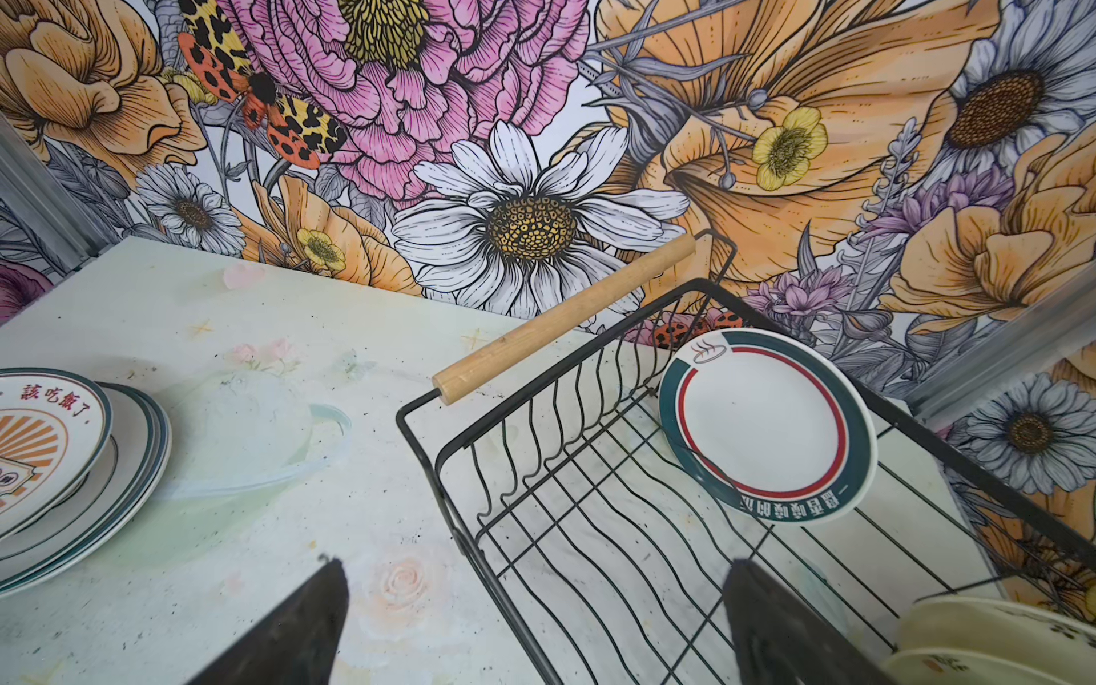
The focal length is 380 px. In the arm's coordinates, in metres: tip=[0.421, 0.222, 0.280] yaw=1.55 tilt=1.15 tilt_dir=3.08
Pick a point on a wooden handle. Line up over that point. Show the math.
Wooden handle: pixel (538, 331)
Spot straight below the gripper: (501, 660)
Offset right in the picture ~ 0.011 m
Offset up in the picture ~ 0.150 m
Picture right, in the arm's axes = (cos(yaw), sin(yaw)) = (cos(1.55), sin(1.55)) = (0.021, 1.000)
Picture up, in the arm's axes = (-sin(yaw), cos(yaw)) = (-1.000, 0.021)
Move = offset right * picture right + offset up * picture up = 0.011 * (0.021, 1.000) + 0.150 * (-1.000, 0.021) = (-0.150, 0.014) m
Goal = tip + move = (0.421, 0.222) + (-0.150, 0.014) = (0.271, 0.236) m
Distance to move = sqrt((-0.150)**2 + 0.014**2) = 0.151 m
Lined up to begin with (within 0.02 m)? 0.151 >= 0.02, so no
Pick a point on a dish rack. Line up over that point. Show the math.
Dish rack: pixel (599, 543)
Spot straight below the gripper: (501, 660)
Offset right in the picture ~ 0.088 m
Offset up in the picture ~ 0.082 m
Picture right, in the arm's axes = (cos(yaw), sin(yaw)) = (cos(1.55), sin(1.55)) = (0.021, 1.000)
Picture up, in the arm's axes = (-sin(yaw), cos(yaw)) = (-1.000, 0.021)
Move = offset right * picture right + offset up * picture up = 0.088 * (0.021, 1.000) + 0.082 * (-1.000, 0.021) = (-0.080, 0.090) m
Goal = tip + move = (0.421, 0.222) + (-0.080, 0.090) = (0.341, 0.312) m
Distance to move = sqrt((-0.080)**2 + 0.090**2) = 0.120 m
Lined up to begin with (within 0.02 m)? 0.120 >= 0.02, so no
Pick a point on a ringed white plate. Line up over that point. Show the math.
Ringed white plate: pixel (93, 515)
Spot straight below the gripper: (501, 660)
Offset right in the picture ~ -0.341 m
Offset up in the picture ~ 0.091 m
Picture right, in the arm's axes = (cos(yaw), sin(yaw)) = (cos(1.55), sin(1.55)) = (0.021, 1.000)
Picture up, in the arm's axes = (-sin(yaw), cos(yaw)) = (-1.000, 0.021)
Move = offset right * picture right + offset up * picture up = -0.341 * (0.021, 1.000) + 0.091 * (-1.000, 0.021) = (-0.098, -0.339) m
Goal = tip + move = (0.421, 0.222) + (-0.098, -0.339) = (0.323, -0.117) m
Distance to move = sqrt((-0.098)**2 + (-0.339)**2) = 0.353 m
Lined up to begin with (within 0.02 m)? 0.353 >= 0.02, so no
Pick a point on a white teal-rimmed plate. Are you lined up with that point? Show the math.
White teal-rimmed plate: pixel (766, 422)
Spot straight below the gripper: (501, 660)
Offset right in the picture ~ 0.228 m
Offset up in the picture ~ 0.156 m
Picture right, in the arm's axes = (cos(yaw), sin(yaw)) = (cos(1.55), sin(1.55)) = (0.021, 1.000)
Picture up, in the arm's axes = (-sin(yaw), cos(yaw)) = (-1.000, 0.021)
Move = offset right * picture right + offset up * picture up = 0.228 * (0.021, 1.000) + 0.156 * (-1.000, 0.021) = (-0.151, 0.231) m
Goal = tip + move = (0.421, 0.222) + (-0.151, 0.231) = (0.270, 0.453) m
Distance to move = sqrt((-0.151)**2 + 0.231**2) = 0.276 m
Lined up (within 0.02 m)? 0.276 >= 0.02, so no
